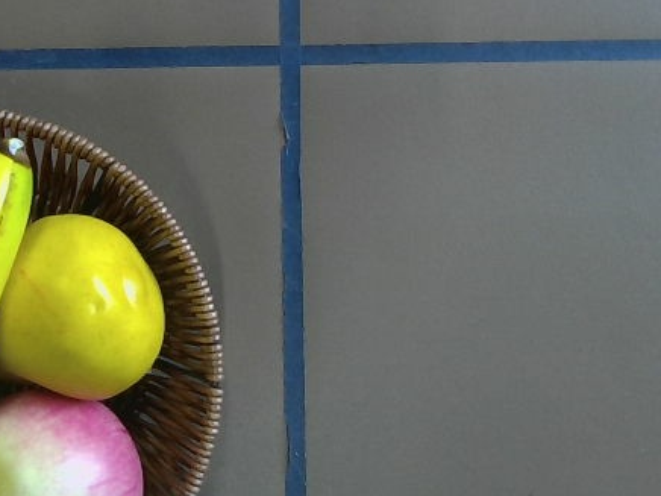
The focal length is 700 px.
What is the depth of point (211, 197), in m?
0.344
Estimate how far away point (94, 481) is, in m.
0.268
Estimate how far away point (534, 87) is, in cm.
34.6
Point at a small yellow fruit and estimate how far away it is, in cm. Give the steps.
Pixel: (78, 325)
Opposite edges: (58, 392), (113, 226)
Size in the image = √((113 − 58)² + (392 − 226)²) = 175 px
Real size ≈ 6.8 cm
Depth = focal length × real size ÷ size in the image = 700 × 6.8 ÷ 175 = 27.2 cm
